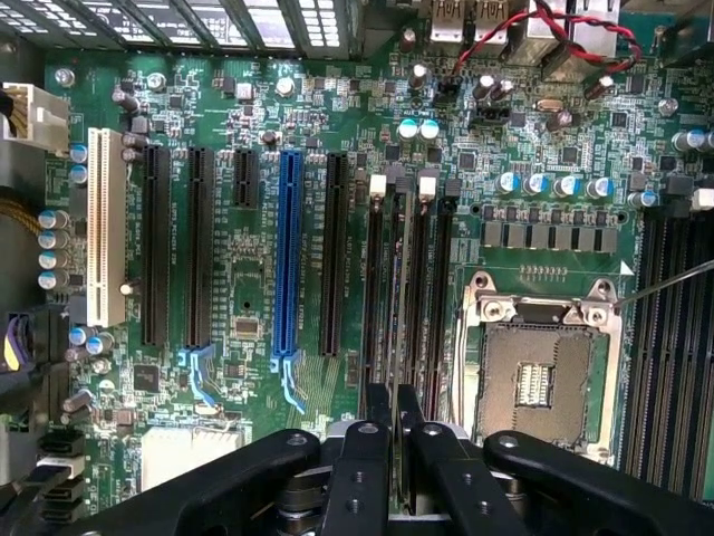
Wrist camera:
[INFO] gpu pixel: not found
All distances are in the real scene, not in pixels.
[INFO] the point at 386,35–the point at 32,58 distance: 6.2 in
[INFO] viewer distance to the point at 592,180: 7.7 in
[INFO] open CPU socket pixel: 541,374
